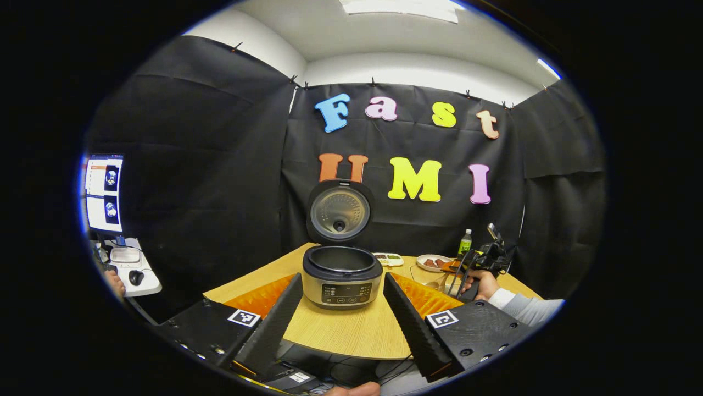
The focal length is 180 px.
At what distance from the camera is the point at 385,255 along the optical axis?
2.959ft

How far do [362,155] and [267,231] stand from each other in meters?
0.835

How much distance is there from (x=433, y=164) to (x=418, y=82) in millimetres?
857

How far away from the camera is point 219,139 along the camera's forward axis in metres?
0.683

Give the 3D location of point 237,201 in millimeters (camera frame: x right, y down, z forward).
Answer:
(-632, 13, 843)

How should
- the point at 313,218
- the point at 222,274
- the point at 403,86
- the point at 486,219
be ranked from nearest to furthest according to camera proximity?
the point at 313,218, the point at 222,274, the point at 486,219, the point at 403,86

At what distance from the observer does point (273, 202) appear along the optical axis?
1071 millimetres

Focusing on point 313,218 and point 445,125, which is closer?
point 313,218

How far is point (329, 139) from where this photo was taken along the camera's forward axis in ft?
3.662

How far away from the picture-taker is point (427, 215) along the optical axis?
3.382ft

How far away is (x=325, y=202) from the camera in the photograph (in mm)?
565

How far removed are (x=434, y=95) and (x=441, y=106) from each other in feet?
0.404

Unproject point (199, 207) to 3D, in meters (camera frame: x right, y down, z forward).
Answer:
(-0.747, 0.043, 0.629)

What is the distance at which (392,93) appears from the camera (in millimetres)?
1078

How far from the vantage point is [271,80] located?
85.6cm

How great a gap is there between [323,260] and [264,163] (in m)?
0.804

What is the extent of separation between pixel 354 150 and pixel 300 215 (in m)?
0.597

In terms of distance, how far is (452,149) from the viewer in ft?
3.358

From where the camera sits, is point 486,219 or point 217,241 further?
point 486,219

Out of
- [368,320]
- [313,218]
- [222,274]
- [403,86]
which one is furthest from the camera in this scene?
[403,86]

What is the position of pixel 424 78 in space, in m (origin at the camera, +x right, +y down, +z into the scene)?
(0.652, -1.200, 1.071)

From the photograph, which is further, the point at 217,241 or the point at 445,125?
the point at 445,125

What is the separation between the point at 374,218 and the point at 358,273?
674 mm
